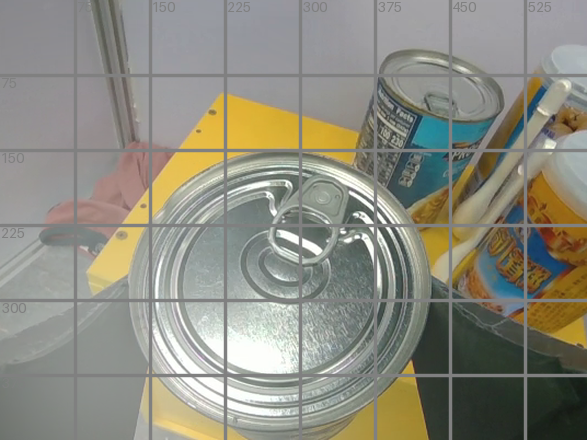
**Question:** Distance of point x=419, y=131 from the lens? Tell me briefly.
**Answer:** Measured from the camera, point x=419, y=131 is 0.276 meters away.

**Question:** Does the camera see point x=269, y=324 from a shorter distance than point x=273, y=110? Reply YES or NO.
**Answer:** YES

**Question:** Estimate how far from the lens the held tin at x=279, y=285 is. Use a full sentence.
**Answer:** The distance between the lens and the held tin at x=279, y=285 is 0.119 meters.

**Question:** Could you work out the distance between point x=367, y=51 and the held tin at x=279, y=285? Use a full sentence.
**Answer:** Taking depth into account, point x=367, y=51 and the held tin at x=279, y=285 are 0.461 meters apart.

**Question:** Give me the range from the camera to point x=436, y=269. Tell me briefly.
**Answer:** The scene depth at point x=436, y=269 is 0.293 meters.

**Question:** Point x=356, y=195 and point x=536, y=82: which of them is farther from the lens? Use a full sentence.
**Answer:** In this photo, of point x=356, y=195 and point x=536, y=82, the more distant one is point x=536, y=82.

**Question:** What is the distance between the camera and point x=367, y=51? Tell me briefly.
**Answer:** The scene depth at point x=367, y=51 is 0.514 meters.

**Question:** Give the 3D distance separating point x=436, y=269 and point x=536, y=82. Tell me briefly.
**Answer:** The straight-line distance between point x=436, y=269 and point x=536, y=82 is 0.133 meters.

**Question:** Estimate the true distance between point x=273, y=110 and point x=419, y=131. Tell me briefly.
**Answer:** distance from point x=273, y=110 to point x=419, y=131 is roughly 0.195 meters

